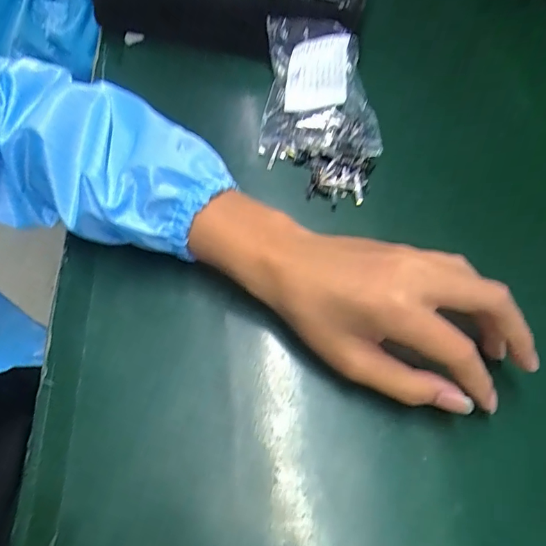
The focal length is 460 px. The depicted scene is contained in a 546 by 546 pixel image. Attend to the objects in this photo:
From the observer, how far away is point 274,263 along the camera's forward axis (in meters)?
0.265

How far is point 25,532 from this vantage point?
0.753ft

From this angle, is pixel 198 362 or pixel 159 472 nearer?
pixel 159 472

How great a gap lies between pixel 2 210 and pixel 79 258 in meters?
0.063

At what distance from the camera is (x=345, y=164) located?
14.24 inches

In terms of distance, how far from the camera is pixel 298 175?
14.08 inches

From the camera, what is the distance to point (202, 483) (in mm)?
248

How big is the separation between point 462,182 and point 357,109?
0.338 m

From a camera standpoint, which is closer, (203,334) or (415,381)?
(415,381)

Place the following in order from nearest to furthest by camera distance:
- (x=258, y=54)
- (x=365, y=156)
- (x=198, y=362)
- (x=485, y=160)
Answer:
(x=198, y=362), (x=365, y=156), (x=258, y=54), (x=485, y=160)

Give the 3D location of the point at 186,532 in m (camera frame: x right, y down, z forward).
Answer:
(-0.044, 0.133, 0.237)

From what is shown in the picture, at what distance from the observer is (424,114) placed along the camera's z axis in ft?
1.732

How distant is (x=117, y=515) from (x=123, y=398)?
0.060 m

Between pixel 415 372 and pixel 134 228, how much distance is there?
18.2 centimetres

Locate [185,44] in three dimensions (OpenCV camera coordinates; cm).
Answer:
(-8.4, -21.8, 44.3)

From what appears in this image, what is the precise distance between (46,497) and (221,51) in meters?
0.370

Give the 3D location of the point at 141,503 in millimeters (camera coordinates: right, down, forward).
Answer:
(-69, 121, 242)

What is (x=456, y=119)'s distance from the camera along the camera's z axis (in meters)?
0.521

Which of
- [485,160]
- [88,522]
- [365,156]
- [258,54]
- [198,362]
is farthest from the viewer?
[485,160]

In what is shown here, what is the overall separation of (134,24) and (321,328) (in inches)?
15.23

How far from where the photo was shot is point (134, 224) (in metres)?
0.281

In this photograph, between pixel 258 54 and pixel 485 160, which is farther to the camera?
pixel 485 160

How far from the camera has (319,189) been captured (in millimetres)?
349
